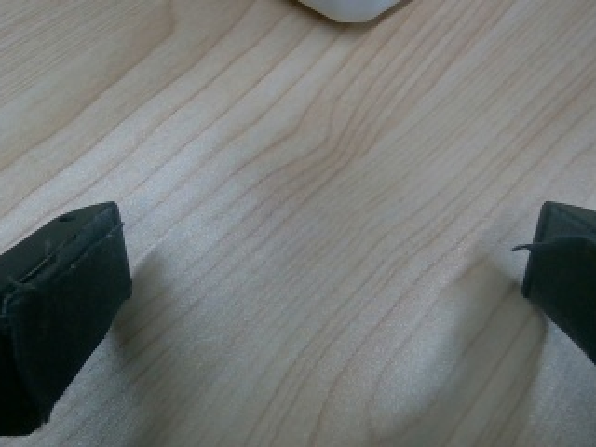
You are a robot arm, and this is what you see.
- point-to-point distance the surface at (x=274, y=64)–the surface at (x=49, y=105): 68 millimeters
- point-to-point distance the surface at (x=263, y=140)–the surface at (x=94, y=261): 57 millimeters
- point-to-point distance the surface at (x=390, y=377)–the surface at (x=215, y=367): 38 millimeters
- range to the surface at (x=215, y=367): 87 millimeters
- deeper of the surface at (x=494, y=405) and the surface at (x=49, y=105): the surface at (x=49, y=105)
